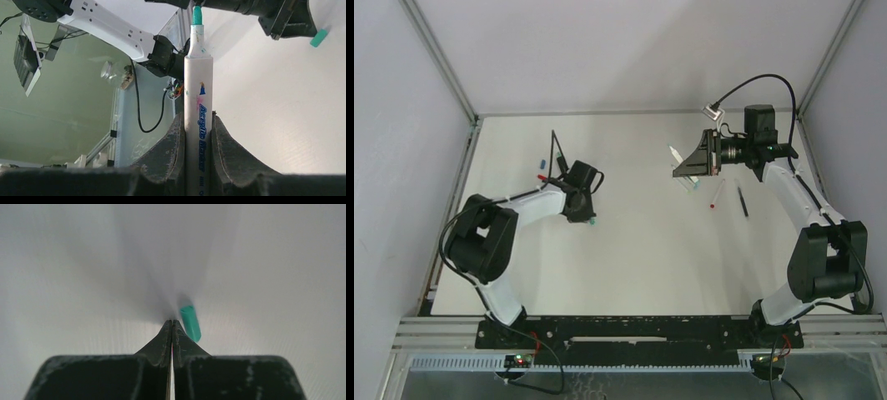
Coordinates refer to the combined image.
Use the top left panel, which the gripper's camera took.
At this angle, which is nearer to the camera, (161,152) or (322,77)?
(161,152)

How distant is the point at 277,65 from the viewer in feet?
1.47

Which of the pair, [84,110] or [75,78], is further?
[84,110]

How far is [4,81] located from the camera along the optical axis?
1.46 m

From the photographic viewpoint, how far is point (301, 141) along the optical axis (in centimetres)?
36.4

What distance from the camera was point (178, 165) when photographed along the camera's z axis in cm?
8.0

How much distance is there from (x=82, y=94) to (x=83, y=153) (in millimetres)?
704

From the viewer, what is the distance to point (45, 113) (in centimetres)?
171.6

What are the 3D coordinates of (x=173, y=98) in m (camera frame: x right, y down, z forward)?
(0.004, 0.001, 0.719)

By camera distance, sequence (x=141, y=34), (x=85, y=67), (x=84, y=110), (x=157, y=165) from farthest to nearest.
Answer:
(x=84, y=110) → (x=85, y=67) → (x=141, y=34) → (x=157, y=165)

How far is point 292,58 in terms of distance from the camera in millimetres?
422

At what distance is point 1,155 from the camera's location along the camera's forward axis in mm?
1984

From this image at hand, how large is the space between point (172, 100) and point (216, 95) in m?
0.18

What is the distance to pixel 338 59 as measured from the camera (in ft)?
1.15

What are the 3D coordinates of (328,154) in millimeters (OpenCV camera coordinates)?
(214, 78, 325)

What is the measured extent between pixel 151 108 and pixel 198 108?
0.72m

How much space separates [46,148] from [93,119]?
0.49 m

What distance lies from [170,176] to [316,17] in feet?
1.47

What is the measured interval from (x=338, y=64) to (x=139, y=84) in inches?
28.82

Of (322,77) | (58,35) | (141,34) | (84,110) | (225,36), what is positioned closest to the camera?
(322,77)

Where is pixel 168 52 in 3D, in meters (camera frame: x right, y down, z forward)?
(-0.009, -0.112, 0.626)

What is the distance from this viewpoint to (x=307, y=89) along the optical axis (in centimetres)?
38.0
